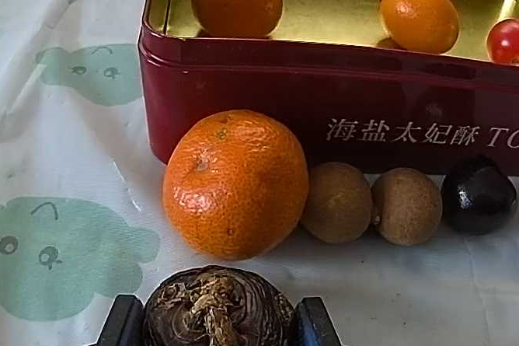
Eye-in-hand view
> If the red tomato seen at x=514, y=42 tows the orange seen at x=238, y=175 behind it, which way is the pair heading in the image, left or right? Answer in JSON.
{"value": "right"}
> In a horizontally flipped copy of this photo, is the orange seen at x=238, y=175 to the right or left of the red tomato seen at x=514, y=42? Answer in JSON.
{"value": "right"}
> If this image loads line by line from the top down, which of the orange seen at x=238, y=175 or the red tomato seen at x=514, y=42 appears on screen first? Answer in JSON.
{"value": "the red tomato"}
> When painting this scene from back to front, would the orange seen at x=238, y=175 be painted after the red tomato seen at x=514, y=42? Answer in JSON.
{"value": "yes"}
